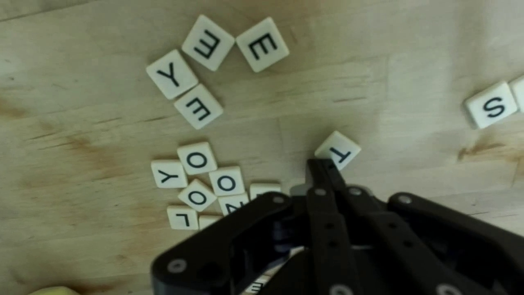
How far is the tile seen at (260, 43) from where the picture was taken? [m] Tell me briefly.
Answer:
In this image, the depth of the tile seen at (260, 43) is roughly 0.136 metres.
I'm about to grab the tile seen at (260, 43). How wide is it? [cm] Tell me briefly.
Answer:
The estimated width of the tile seen at (260, 43) is 1.9 centimetres.
